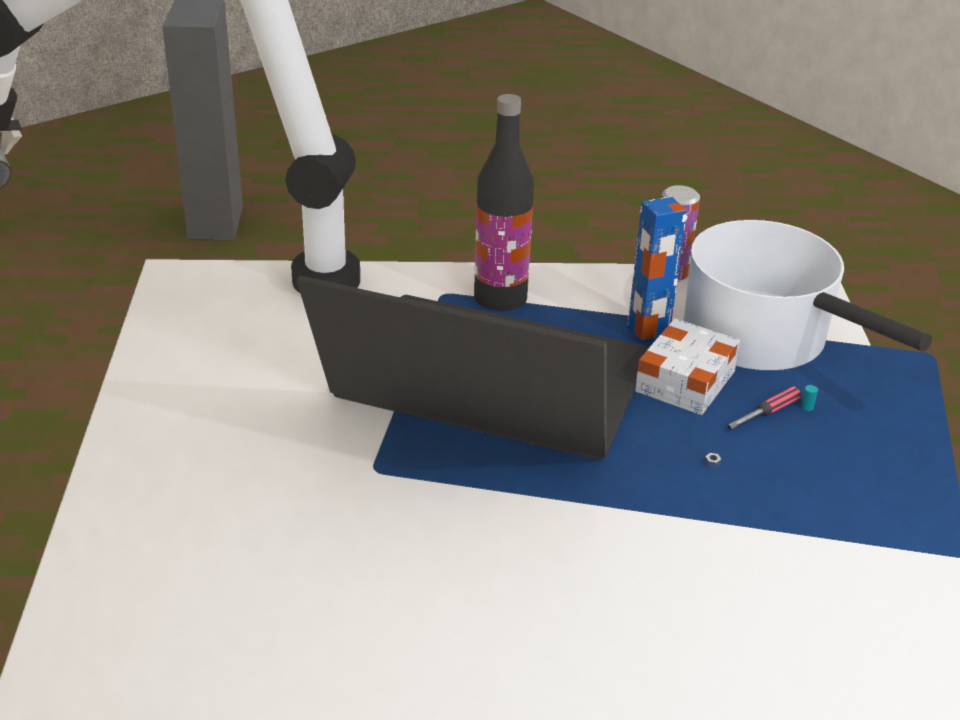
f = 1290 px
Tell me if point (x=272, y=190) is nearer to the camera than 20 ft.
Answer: Yes
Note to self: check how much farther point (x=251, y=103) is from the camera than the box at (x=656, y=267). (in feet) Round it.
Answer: Depth difference is 9 ft.
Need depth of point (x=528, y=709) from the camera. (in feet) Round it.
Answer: Around 4 ft.
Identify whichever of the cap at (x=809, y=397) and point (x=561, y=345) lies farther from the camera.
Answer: The cap at (x=809, y=397) is further away.
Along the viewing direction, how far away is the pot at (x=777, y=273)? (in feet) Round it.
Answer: That's 6 ft.
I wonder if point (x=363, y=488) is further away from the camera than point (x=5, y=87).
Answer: No
